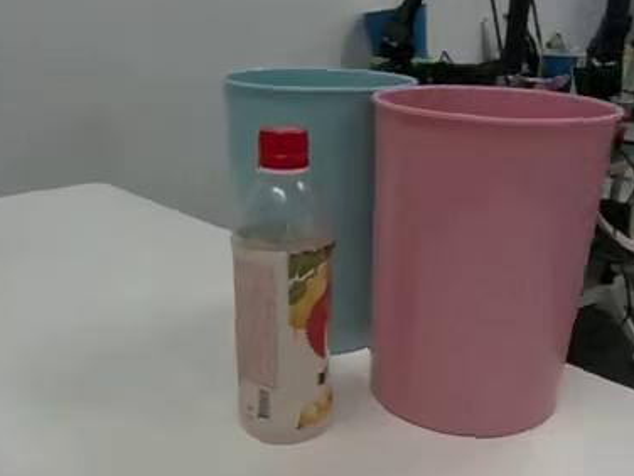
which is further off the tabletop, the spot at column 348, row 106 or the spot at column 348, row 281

The spot at column 348, row 106.

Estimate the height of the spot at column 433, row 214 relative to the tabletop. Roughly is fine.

About 16 cm.

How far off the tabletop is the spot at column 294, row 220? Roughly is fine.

About 16 cm.

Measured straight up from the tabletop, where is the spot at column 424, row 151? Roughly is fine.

About 20 cm.

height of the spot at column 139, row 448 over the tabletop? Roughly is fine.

About 0 cm.

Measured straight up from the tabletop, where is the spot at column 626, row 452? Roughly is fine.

About 0 cm.

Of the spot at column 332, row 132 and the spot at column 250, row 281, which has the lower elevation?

The spot at column 250, row 281.

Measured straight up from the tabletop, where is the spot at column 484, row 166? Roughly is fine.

About 19 cm.

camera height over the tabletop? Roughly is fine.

About 28 cm.

